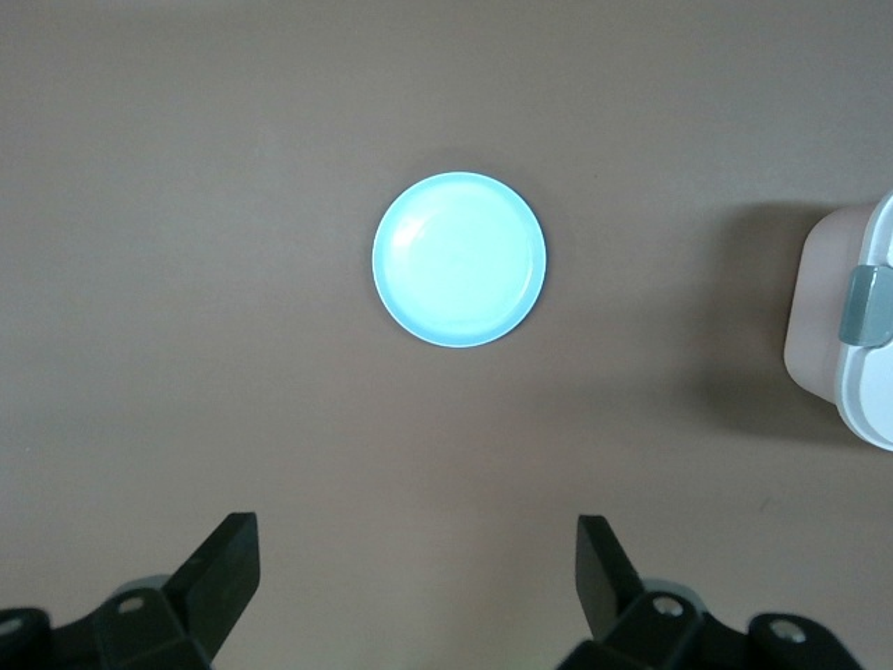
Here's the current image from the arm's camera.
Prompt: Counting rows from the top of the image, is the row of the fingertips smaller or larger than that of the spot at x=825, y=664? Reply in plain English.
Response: The row number is smaller for the fingertips.

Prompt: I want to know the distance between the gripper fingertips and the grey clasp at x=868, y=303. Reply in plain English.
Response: 44.4 centimeters.

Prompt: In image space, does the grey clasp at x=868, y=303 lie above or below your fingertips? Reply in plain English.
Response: The grey clasp at x=868, y=303 appears above the fingertips in the 2D image.

